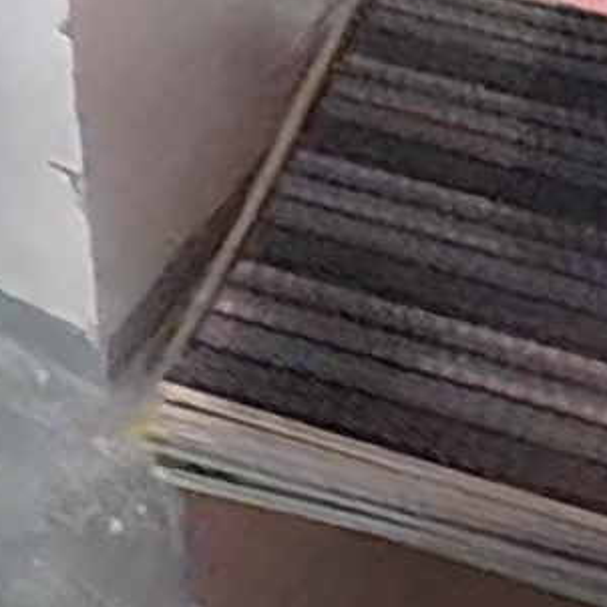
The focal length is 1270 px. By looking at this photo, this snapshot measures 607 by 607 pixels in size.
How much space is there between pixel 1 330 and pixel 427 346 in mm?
1283

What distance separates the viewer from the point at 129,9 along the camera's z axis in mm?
1502

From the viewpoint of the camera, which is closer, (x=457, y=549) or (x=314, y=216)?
(x=457, y=549)

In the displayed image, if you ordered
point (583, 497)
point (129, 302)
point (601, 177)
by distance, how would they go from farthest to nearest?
point (129, 302)
point (601, 177)
point (583, 497)

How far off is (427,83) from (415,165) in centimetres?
7.2

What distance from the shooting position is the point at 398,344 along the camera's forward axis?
0.70m

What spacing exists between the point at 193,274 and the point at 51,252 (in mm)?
201

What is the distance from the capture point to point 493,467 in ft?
2.13

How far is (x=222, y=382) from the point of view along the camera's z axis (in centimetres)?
67.7

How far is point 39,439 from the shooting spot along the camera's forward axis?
1.80 meters

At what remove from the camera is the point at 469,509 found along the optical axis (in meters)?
0.65

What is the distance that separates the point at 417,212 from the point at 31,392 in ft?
3.84

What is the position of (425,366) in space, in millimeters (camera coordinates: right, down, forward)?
(66, 35, 696)

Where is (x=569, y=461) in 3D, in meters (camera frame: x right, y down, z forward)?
(0.138, 0.082, 0.658)

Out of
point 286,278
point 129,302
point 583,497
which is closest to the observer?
point 583,497

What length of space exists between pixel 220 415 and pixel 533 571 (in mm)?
184

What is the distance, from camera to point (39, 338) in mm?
1870

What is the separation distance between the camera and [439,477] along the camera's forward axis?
0.65 m

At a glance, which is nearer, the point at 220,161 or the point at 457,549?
the point at 457,549

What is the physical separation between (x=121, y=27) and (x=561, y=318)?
0.91 m

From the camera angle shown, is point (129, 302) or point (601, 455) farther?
point (129, 302)

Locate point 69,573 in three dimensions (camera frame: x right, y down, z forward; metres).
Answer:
(-0.314, 0.360, 1.655)

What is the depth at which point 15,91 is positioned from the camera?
5.010ft
